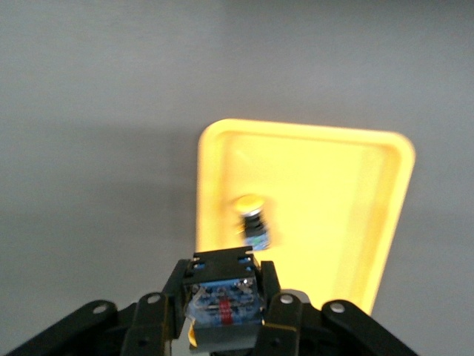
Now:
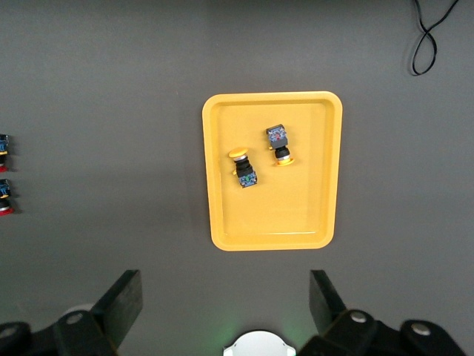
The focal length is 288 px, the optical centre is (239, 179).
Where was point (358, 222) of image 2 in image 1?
[402, 311]
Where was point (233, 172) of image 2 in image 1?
[239, 227]
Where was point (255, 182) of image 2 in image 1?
[266, 245]
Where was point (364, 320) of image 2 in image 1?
on the gripper
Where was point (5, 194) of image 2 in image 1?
out of view
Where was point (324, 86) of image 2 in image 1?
[389, 124]
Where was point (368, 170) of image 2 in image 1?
[430, 247]
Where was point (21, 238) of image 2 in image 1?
out of view
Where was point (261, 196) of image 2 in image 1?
[272, 259]
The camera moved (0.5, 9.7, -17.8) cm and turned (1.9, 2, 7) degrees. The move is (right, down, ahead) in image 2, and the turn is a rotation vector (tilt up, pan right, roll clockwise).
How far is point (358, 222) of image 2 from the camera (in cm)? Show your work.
In image 1: (402, 311)
Lens distortion: small
With the camera's turn undone = (402, 311) rotated by (-1.9, -2, -7) degrees = (406, 300)
Shift in y = 300 - 222 = 78 px
Pixels from centre = 300 - 179 = 121 px
Depth = (focal length × move down - pixels from centre × move ahead) / shift = (288 × 9.7 - 121 × (-17.8)) / 78 = (2793.6 - (-2153.8)) / 78 = 4947.4 / 78 = 63.4 cm
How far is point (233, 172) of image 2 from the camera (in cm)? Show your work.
In image 1: (239, 227)
Lens distortion: small
With the camera's turn undone = (239, 227) rotated by (-1.9, -2, -7) degrees = (235, 237)
Shift in y = 237 - 172 = 65 px
Pixels from centre = 237 - 179 = 58 px
Depth = (focal length × move down - pixels from centre × move ahead) / shift = (288 × 9.7 - 58 × (-17.8)) / 65 = (2793.6 - (-1032.4)) / 65 = 3826 / 65 = 58.9 cm
